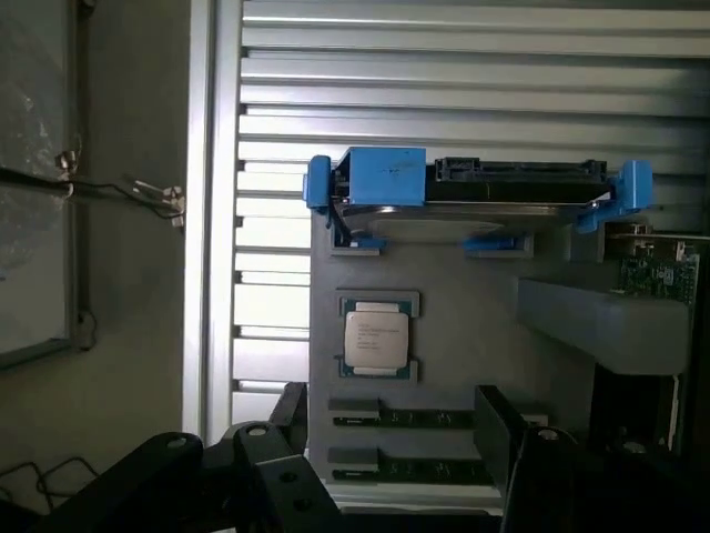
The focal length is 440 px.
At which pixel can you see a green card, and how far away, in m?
[658, 278], 0.243 m

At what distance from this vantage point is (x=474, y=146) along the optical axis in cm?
30.8

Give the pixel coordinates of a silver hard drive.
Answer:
(478,191)

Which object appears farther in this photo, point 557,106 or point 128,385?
point 128,385

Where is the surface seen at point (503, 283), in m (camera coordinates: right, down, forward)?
(0.103, 0.008, 0.302)

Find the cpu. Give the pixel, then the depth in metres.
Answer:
(377, 339), 0.292 metres

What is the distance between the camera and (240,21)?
30.9 cm

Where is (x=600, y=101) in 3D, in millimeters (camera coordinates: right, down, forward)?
(173, -119, 302)

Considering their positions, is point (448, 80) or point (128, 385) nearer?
point (448, 80)

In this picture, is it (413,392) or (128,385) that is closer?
(413,392)

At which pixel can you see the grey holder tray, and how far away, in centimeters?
(466, 322), 30.4 centimeters

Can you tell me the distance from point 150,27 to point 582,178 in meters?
1.27

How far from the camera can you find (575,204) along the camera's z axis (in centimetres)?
15.4

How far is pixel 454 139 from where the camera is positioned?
0.31 m

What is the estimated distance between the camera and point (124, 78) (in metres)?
1.11

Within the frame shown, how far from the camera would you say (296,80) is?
31.1 cm

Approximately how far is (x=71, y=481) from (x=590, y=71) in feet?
4.86

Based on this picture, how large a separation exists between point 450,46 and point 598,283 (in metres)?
0.19

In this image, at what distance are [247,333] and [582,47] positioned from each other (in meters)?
0.31

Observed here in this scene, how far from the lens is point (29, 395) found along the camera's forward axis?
3.871 feet

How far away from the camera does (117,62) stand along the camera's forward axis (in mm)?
1112
